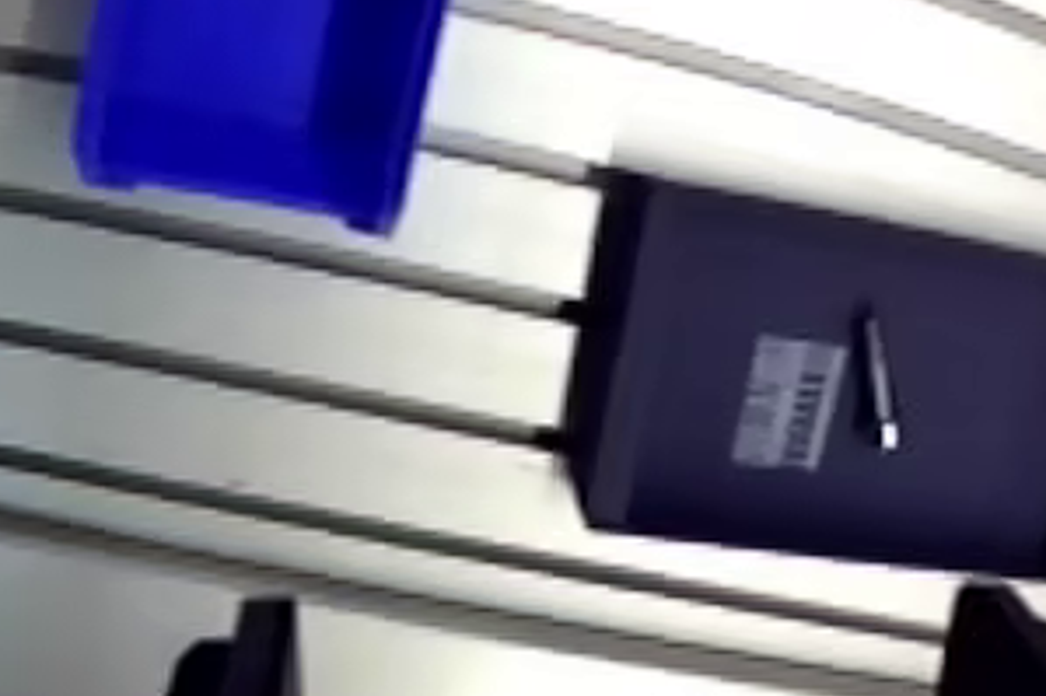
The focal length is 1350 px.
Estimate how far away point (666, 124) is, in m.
0.46
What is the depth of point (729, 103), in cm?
45.4
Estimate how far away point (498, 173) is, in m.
0.46
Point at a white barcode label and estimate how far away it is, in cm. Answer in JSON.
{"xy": [795, 365], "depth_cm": 48.4}
